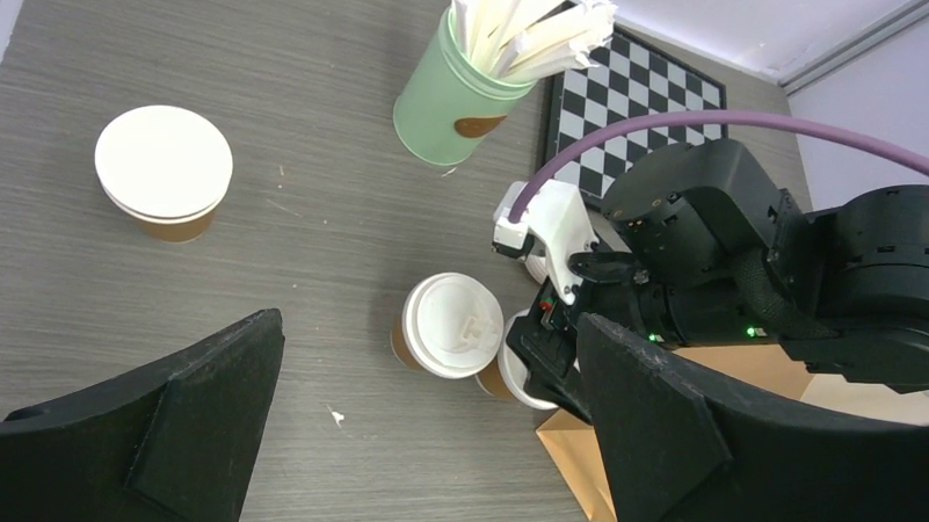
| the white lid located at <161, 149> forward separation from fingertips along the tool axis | 21.3 centimeters. |
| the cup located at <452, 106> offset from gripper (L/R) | Right by 1.8 centimeters. |
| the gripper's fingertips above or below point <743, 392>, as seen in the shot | Above. |
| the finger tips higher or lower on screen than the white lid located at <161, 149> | Lower. |
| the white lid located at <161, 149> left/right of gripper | Left. |
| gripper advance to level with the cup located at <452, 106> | 34.1 centimeters. |
